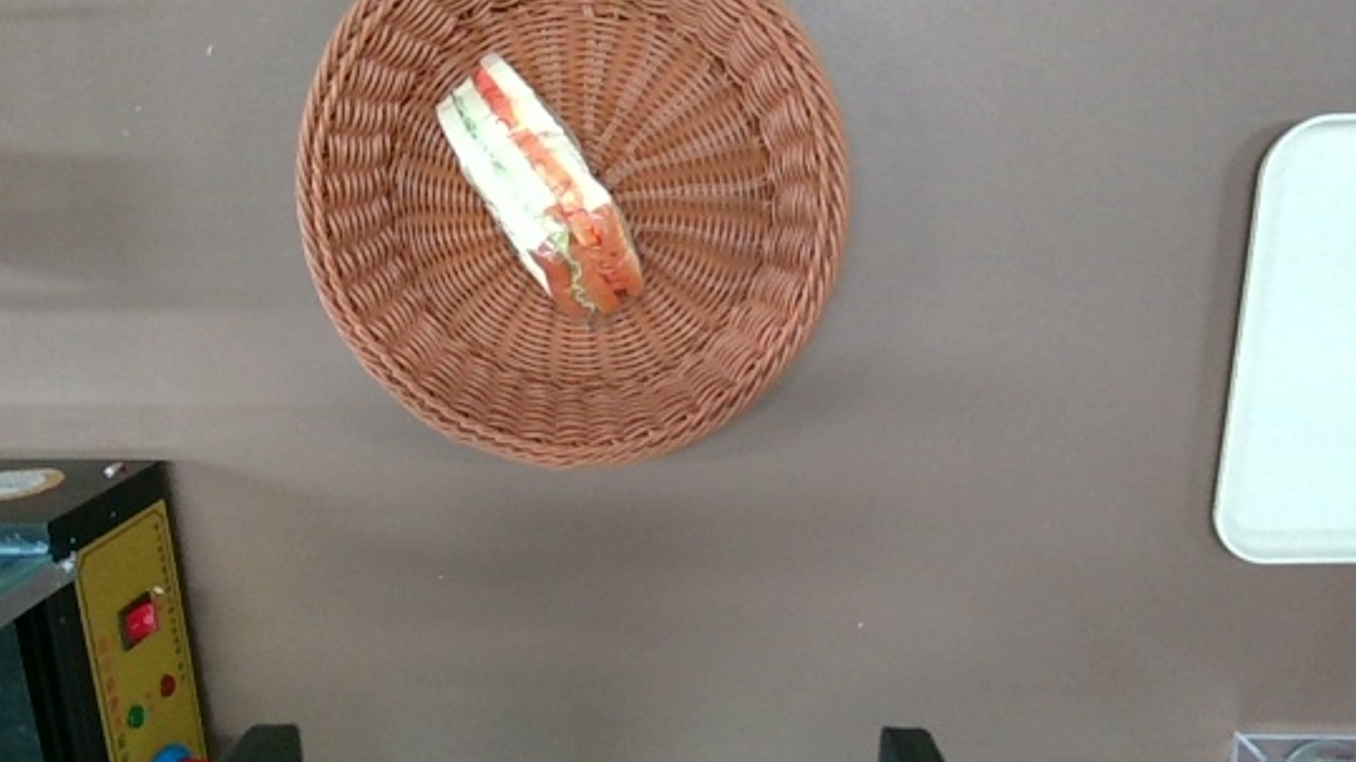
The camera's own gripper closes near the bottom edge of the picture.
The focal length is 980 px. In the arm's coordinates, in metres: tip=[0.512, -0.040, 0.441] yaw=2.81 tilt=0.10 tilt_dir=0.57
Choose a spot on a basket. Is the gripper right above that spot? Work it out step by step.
Basket: pixel (700, 192)
Going straight down, the gripper lands at: (688, 347)
Error right in the image ≈ 0.008 m
Error up in the image ≈ 0.088 m
Image right, in the arm's axes = (cos(yaw), sin(yaw)) = (cos(2.81), sin(2.81)) = (-0.946, 0.326)
Image up, in the arm's axes = (-sin(yaw), cos(yaw)) = (-0.326, -0.946)
Move = error right × image right + error up × image up = 0.008 × (-0.946, 0.326) + 0.088 × (-0.326, -0.946) = (-0.036, -0.081) m
Target = tip + move = (0.512, -0.040) + (-0.036, -0.081) = (0.476, -0.121) m
Length of the move = √((-0.036)² + (-0.081)²) = 0.089 m
Lined up (within 0.02 m)? 0.089 ≥ 0.02, so no
